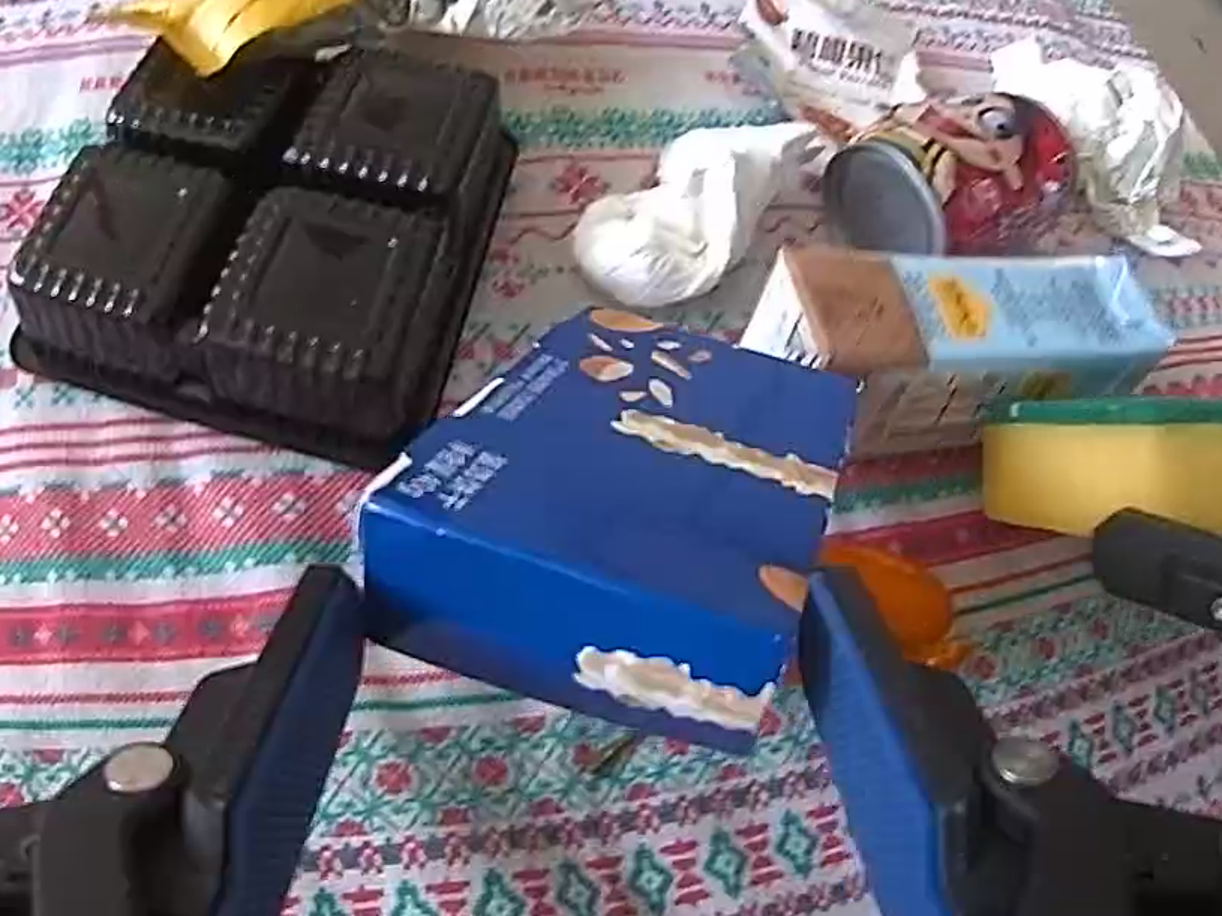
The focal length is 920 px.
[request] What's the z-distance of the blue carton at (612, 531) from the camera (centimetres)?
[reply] 11.2 centimeters
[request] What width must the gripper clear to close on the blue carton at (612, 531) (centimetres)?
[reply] 5.3 centimeters
